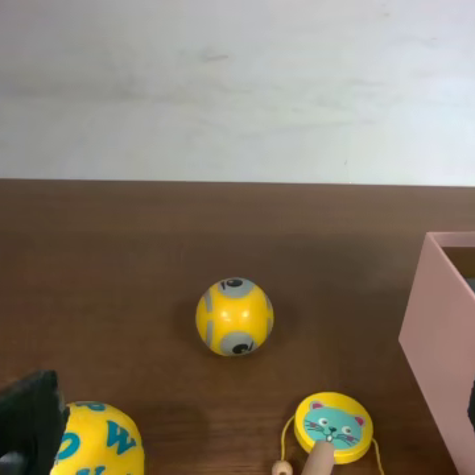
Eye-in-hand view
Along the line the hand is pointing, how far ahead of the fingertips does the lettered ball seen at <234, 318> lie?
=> The forward distance from the fingertips along the tool axis to the lettered ball seen at <234, 318> is 178 millimetres.
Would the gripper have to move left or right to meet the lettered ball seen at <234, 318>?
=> With the gripper as reference, the lettered ball seen at <234, 318> sits to the left.
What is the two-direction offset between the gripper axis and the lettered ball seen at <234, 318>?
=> The alignment correction needed for the lettered ball seen at <234, 318> in the tool frame is 26 millimetres to the left and 113 millimetres down.
